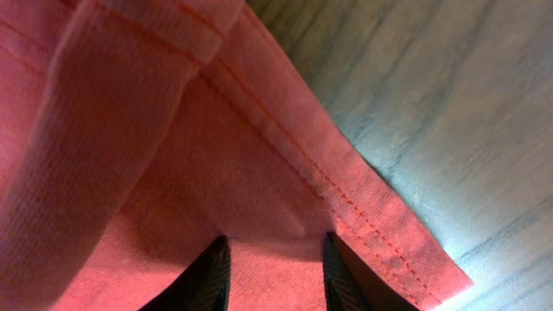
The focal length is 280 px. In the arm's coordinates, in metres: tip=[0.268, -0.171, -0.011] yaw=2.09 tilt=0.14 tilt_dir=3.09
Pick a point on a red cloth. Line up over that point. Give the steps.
Red cloth: at (174, 145)
Where the gripper would land: (272, 253)
Error right in the picture ≈ -0.029 m
Error up in the picture ≈ 0.040 m
Picture right, in the arm's axes = (cos(yaw), sin(yaw)) = (cos(2.09), sin(2.09)) = (-0.496, 0.868)
Picture up, in the arm's axes = (-sin(yaw), cos(yaw)) = (-0.868, -0.496)
Move = error right × picture right + error up × picture up = -0.029 × (-0.496, 0.868) + 0.040 × (-0.868, -0.496) = (-0.020, -0.045) m
Goal = tip + move = (0.268, -0.171) + (-0.020, -0.045) = (0.248, -0.216) m
Distance to move = √((-0.020)² + (-0.045)²) = 0.049 m
Lined up already (within 0.02 m)? 0.049 ≥ 0.02, so no
